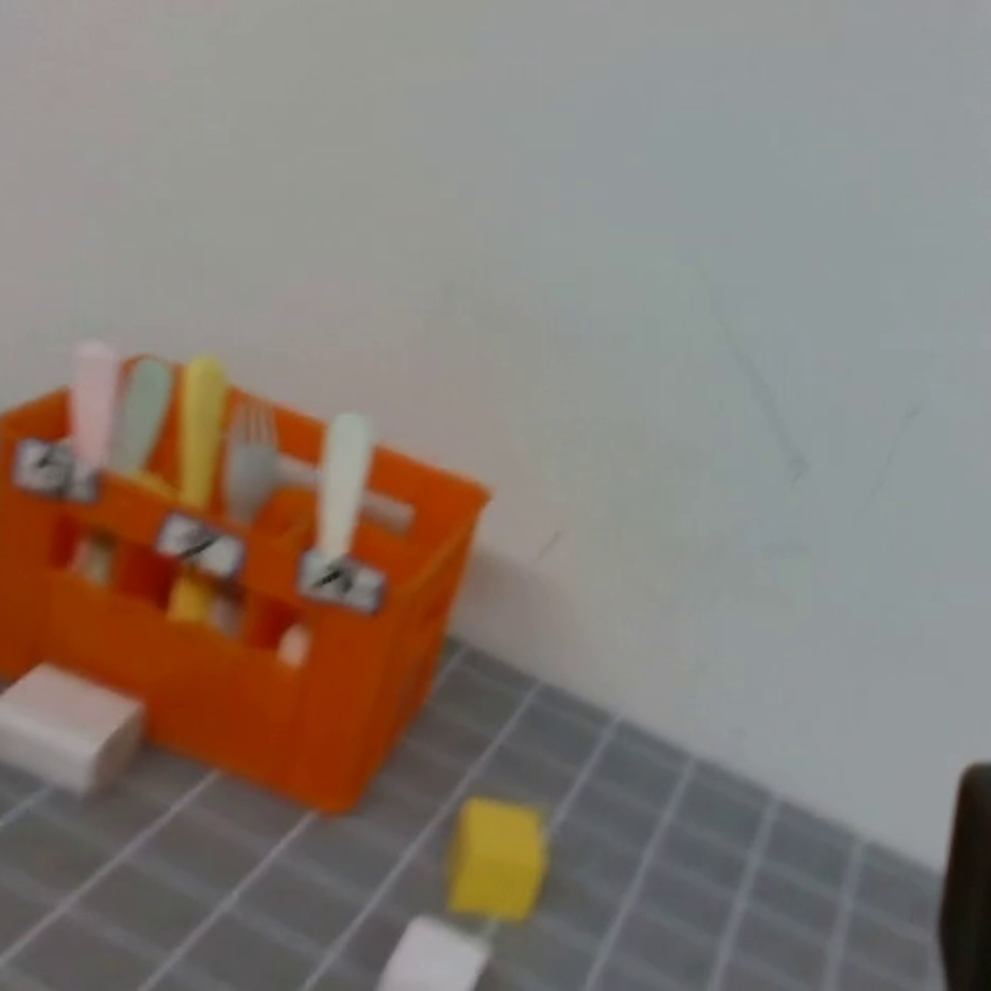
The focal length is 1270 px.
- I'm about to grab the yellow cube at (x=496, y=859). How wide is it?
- 4.1 cm
